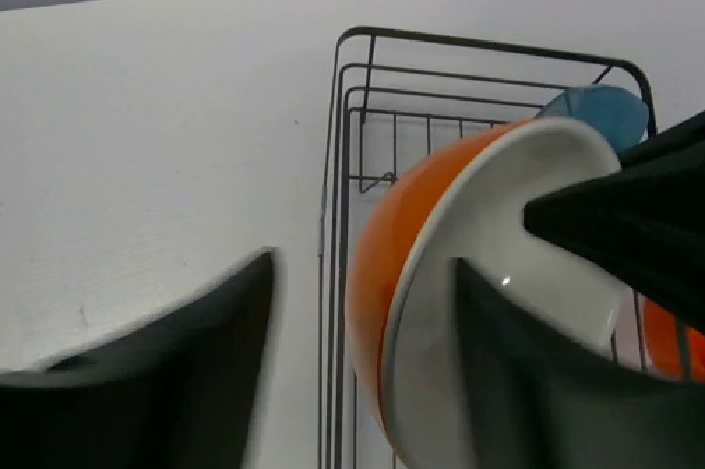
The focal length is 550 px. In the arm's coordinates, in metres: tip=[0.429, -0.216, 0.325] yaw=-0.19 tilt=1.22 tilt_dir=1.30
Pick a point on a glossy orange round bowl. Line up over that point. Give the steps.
Glossy orange round bowl: at (507, 173)
Spot straight below the gripper: (364, 266)
Gap right in the image ~ 0.052 m
Gap up in the image ~ 0.040 m
Image right, in the arm's axes = (cos(yaw), sin(yaw)) = (cos(-0.19), sin(-0.19)) = (0.982, -0.189)
Image up, in the arm's axes = (-sin(yaw), cos(yaw)) = (0.189, 0.982)
Move = gap right * image right + gap up * image up = 0.052 * (0.982, -0.189) + 0.040 * (0.189, 0.982) = (0.059, 0.029) m
New position = tip + move = (0.429, -0.216) + (0.059, 0.029) = (0.488, -0.187) m
Distance to move = sqrt(0.059**2 + 0.029**2) = 0.066 m
Already lined up (within 0.02 m)? 0.066 >= 0.02, so no
